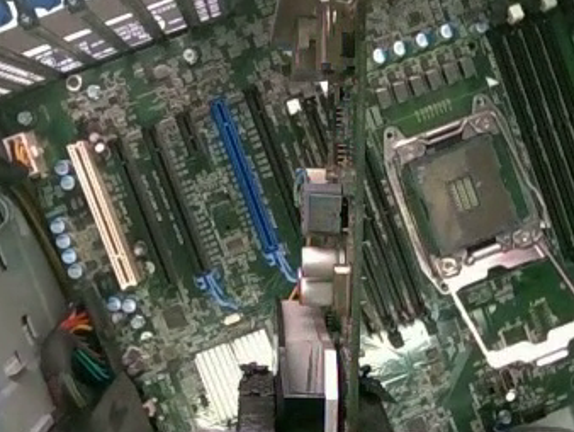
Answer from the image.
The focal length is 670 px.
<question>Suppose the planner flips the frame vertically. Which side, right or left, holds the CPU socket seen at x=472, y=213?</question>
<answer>right</answer>
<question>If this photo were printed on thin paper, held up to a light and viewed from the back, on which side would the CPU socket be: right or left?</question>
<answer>left</answer>
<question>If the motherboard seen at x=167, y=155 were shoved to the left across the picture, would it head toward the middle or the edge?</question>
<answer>the edge</answer>
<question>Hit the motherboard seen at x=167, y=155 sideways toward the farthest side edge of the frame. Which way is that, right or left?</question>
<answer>right</answer>
